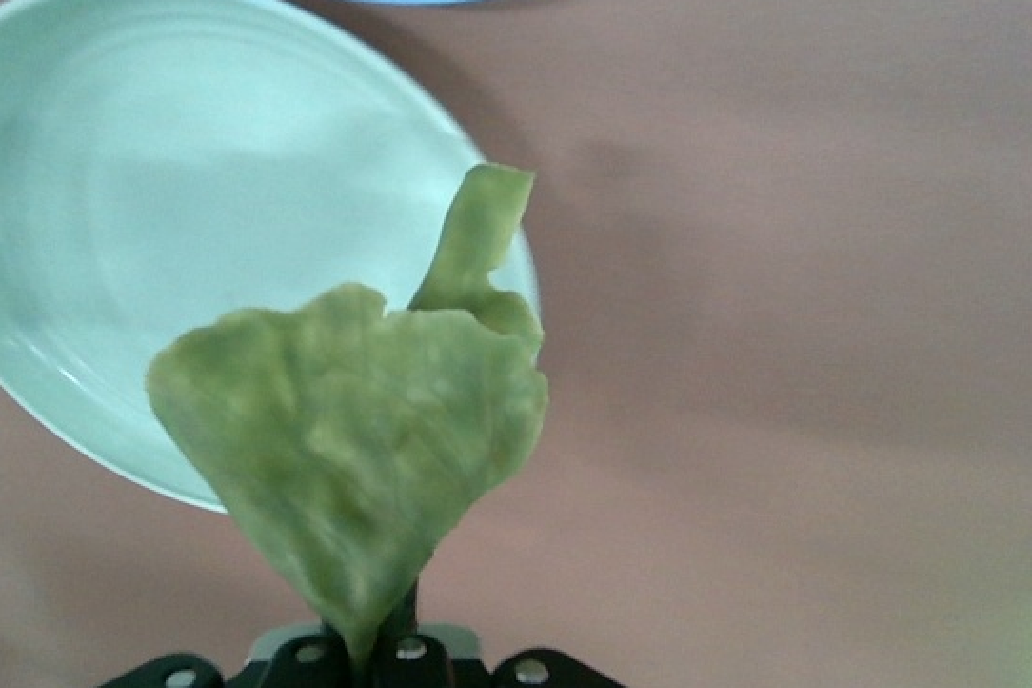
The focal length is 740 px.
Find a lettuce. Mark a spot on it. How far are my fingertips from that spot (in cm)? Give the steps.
Where the fingertips would meet: at (378, 586), depth: about 16.4 cm
Lettuce: at (349, 424), depth: about 12.6 cm
Forward = object depth - fingertip depth = 12.6 - 16.4 = -3.8 cm
Right of the fingertips: about -0.2 cm
Down from the fingertips: about -4.2 cm
Straight-line distance = sqrt(forward^2 + right^2 + down^2) = sqrt((-3.8)^2 + (-0.2)^2 + (-4.2)^2) = 5.7 cm
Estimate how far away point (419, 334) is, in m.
0.131
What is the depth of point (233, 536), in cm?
34.1
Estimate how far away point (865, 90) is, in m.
0.185
